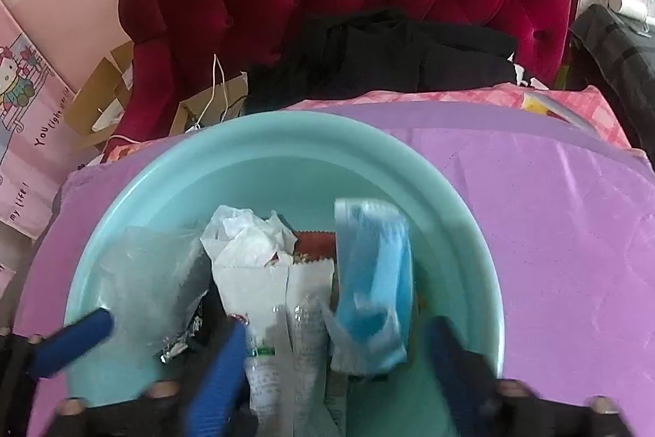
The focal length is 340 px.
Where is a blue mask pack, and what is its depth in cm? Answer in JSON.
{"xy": [367, 329], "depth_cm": 15.6}
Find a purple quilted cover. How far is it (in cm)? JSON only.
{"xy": [617, 303], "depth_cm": 18.7}
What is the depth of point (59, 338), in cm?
11.7
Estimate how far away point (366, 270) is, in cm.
15.2
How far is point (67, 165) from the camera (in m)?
1.020
